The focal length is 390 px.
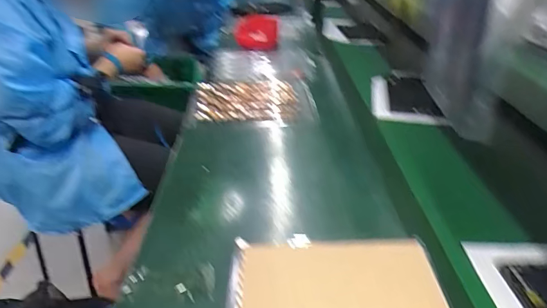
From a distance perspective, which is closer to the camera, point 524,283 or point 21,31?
point 524,283

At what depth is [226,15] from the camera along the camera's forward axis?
2.207 meters

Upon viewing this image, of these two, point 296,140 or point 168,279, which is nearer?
point 168,279

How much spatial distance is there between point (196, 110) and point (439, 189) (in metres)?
0.508

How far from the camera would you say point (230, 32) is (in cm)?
145.3

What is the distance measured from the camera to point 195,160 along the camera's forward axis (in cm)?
72.9

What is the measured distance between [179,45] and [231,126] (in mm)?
1321

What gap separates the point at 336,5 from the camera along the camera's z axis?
1860mm

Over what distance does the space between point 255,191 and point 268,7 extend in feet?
4.729

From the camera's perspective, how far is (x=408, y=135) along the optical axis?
2.365ft

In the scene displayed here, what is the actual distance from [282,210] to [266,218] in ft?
0.091

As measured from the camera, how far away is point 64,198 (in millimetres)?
948

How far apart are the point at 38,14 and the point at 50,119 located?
24.7 centimetres

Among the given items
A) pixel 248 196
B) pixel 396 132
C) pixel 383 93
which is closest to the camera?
pixel 248 196

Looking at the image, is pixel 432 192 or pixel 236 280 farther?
pixel 432 192

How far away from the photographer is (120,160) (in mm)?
979

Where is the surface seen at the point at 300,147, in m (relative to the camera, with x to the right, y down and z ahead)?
(0.053, -0.013, 0.775)

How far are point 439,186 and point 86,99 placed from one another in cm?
78.4

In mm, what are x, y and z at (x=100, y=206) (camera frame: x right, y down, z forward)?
(-431, 131, 975)

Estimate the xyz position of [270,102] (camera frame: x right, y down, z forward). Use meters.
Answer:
(-0.007, -0.118, 0.889)

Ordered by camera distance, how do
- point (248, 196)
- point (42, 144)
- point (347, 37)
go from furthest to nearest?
point (347, 37) → point (42, 144) → point (248, 196)

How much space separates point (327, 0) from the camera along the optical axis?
1.818 meters

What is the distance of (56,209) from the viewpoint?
0.960 m
